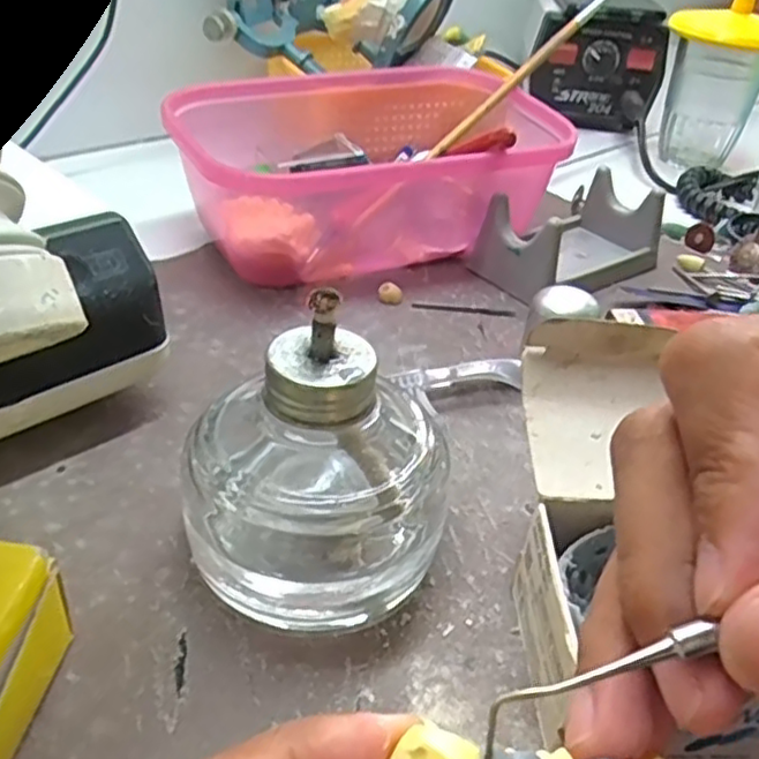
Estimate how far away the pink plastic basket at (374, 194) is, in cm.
39.5
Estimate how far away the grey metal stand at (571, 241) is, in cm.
38.4
